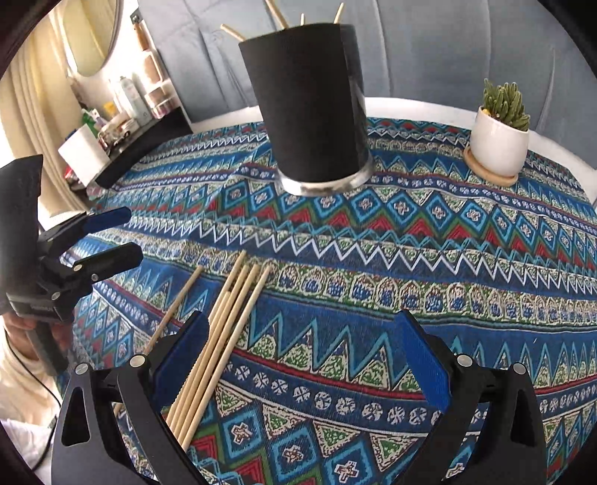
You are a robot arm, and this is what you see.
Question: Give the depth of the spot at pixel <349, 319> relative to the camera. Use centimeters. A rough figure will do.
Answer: Looks like 15cm.

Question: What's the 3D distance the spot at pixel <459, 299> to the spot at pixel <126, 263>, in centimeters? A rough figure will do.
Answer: The distance is about 23cm.

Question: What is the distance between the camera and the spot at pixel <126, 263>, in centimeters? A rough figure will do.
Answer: That's 12cm.

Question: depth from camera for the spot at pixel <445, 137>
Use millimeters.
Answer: Approximately 251mm.

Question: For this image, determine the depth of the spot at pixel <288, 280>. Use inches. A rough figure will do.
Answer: It's 7in away.

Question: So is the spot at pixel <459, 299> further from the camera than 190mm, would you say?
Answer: No.

